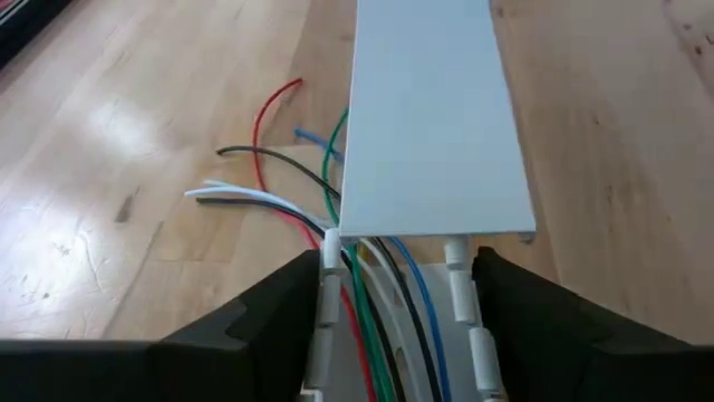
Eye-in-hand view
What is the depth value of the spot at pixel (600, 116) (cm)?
16.7 centimetres
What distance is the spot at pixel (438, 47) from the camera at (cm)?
12.1 centimetres
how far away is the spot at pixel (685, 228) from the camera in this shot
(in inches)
5.2 inches
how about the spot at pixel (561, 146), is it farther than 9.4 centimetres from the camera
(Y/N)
Y
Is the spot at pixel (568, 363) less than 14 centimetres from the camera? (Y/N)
Y
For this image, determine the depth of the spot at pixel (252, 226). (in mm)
167 millimetres
